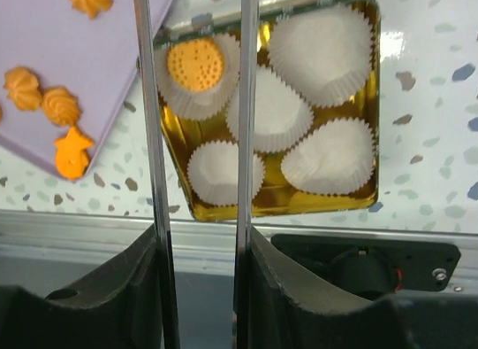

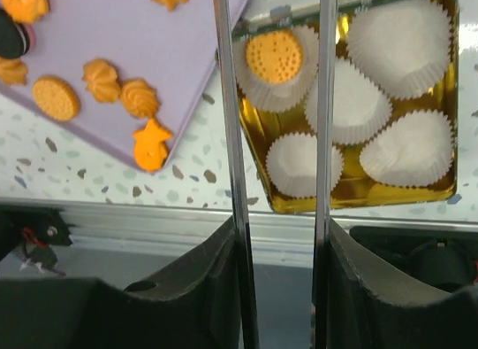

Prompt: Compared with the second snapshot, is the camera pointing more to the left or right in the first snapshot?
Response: Right.

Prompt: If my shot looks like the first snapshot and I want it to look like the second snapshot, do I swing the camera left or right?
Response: Left.

